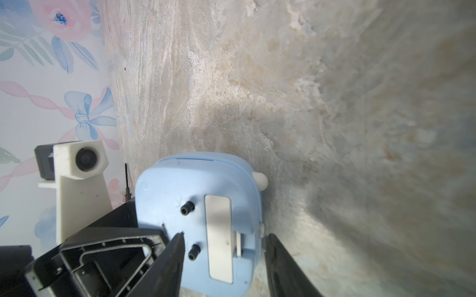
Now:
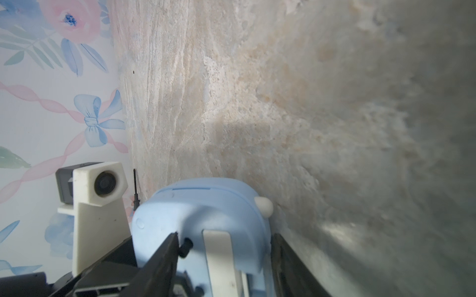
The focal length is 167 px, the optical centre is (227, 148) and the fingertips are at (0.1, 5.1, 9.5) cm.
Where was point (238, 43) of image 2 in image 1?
[215, 39]
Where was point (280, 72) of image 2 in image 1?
[244, 60]
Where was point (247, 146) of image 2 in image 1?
[223, 123]
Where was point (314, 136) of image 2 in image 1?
[268, 108]
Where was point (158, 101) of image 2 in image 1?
[149, 94]
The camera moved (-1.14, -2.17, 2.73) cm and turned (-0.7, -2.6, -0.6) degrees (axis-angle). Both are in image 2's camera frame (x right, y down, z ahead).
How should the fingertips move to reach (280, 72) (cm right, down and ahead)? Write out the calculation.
Match in image 1: (244, 60)
Lens distortion: small
Without the rotation = (244, 60) rotated by (0.7, 2.6, 0.6) degrees = (253, 57)
Parallax in x = 253 - 280 = -27 px
Pixels from centre = 253 - 227 = 26 px
Depth = (focal length · move right - pixels from centre · move ahead) / parallax = (167 · (-1.14) - 26 · 2.73) / (-27) = (-190.38 - 70.98) / (-27) = -261.36 / (-27) = 9.7 cm
Right of the camera ≈ 3.1 cm
Down from the camera ≈ -4.2 cm
Offset = (right, down, depth) - fingertips = (3.1, -4.2, 9.7) - (0.1, 5.1, 9.5) = (3.0, -9.3, 0.2) cm
Between the fingers? no
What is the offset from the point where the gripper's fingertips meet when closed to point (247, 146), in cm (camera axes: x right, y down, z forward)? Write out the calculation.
Match in image 1: (223, 123)
Lens distortion: small, but non-square pixels can throw off triangulation
Depth by eye ≈ 12.5 cm
Right of the camera = (x - centre x) · depth / focal length = (247 - 227) · 12.5 / 167 = 1.5 cm
Down from the camera = (y - centre y) · depth / focal length = (146 - 148) · 12.5 / 167 = -0.1 cm
Offset = (right, down, depth) - fingertips = (1.5, -0.1, 12.5) - (0.1, 5.1, 9.5) = (1.4, -5.2, 3.0) cm
Between the fingers? no
